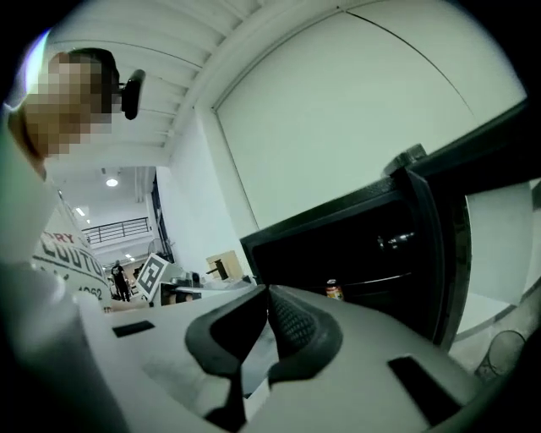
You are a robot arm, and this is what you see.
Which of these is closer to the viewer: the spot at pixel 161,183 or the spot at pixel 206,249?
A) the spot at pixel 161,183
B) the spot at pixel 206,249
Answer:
B
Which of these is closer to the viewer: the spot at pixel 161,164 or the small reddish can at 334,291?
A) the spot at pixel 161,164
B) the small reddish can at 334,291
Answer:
B
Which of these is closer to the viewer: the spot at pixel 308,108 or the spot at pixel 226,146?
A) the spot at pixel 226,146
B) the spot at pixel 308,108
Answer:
B
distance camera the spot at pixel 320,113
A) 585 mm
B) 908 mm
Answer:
A
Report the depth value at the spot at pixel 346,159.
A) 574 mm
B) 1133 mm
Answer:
A
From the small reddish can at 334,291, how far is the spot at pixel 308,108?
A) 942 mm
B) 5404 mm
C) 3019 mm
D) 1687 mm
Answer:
A
